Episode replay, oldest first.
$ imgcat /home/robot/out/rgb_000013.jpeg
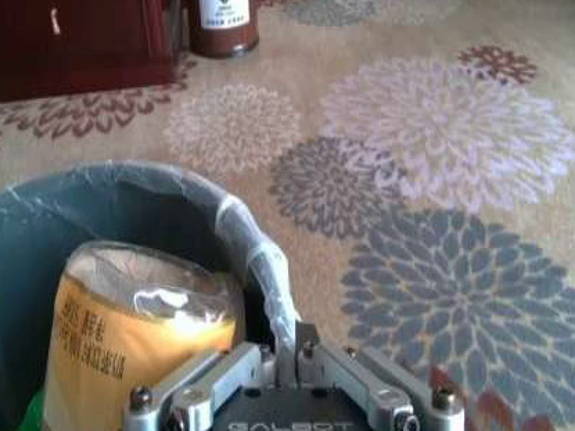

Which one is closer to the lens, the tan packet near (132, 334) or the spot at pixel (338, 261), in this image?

the tan packet near (132, 334)

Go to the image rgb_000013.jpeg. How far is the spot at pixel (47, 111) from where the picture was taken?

113.9 cm

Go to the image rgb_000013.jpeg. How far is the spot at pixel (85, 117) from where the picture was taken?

112.1 cm

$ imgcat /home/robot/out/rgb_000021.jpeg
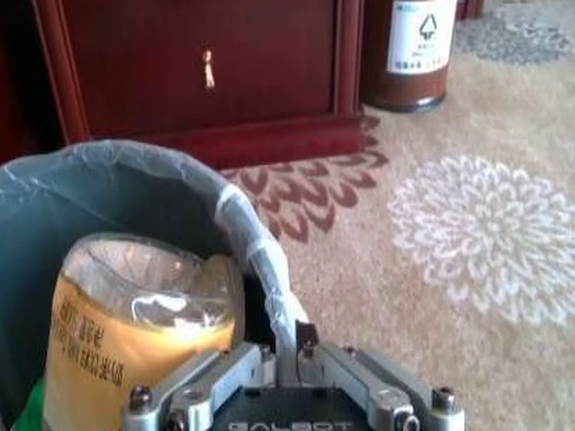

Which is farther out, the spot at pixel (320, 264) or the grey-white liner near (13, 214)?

the spot at pixel (320, 264)

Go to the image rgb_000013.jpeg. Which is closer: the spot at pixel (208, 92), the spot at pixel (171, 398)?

the spot at pixel (171, 398)

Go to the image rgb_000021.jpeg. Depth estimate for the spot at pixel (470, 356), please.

60.3 cm

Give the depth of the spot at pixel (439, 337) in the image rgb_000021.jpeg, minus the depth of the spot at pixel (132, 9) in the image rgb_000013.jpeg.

-52.5 cm

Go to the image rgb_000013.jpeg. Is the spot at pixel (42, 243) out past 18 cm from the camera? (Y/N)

Y

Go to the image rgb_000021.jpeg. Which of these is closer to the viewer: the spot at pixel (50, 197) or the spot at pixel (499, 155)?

the spot at pixel (50, 197)

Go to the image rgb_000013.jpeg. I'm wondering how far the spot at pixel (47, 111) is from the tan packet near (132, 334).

117.7 cm

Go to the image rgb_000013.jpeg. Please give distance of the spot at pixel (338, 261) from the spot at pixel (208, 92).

59.4 cm

